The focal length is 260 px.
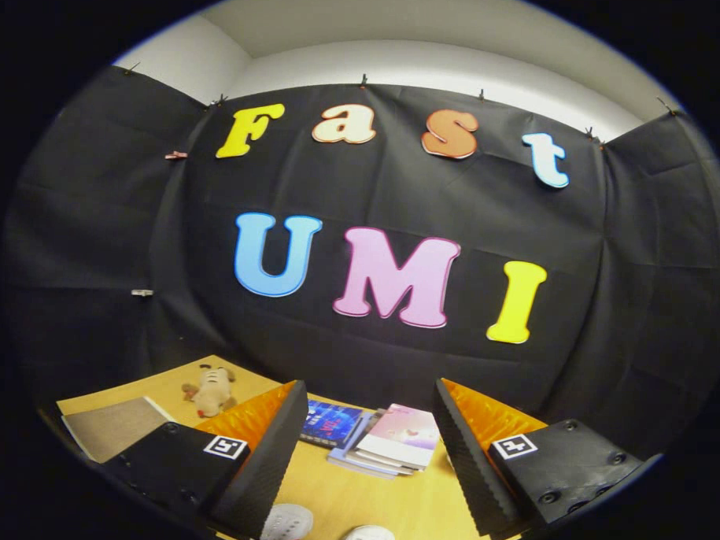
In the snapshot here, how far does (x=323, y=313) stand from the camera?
0.832 metres

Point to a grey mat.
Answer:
(110, 429)

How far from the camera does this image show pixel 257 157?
3.119 ft

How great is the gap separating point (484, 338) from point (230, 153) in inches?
53.69

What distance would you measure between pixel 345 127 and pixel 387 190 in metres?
0.380

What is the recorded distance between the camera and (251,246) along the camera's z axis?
2.978 feet

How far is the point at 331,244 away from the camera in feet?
2.766

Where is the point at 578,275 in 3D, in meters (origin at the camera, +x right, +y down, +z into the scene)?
(0.769, 0.009, 0.673)

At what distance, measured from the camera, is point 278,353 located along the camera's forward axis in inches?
33.96

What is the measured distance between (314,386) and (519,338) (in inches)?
29.04

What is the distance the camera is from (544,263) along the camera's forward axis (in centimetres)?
70.6

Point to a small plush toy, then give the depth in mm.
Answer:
(210, 390), 557 mm

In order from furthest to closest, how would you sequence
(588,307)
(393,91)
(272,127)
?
(272,127)
(393,91)
(588,307)

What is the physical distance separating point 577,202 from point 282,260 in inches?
44.54

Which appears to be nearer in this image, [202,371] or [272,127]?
[202,371]

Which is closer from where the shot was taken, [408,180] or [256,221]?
[408,180]

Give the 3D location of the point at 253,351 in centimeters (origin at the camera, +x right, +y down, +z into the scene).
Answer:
(-41.4, 35.2, 89.1)

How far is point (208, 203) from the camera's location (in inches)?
38.76

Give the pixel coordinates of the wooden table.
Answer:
(370, 500)

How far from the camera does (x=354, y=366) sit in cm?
80.0
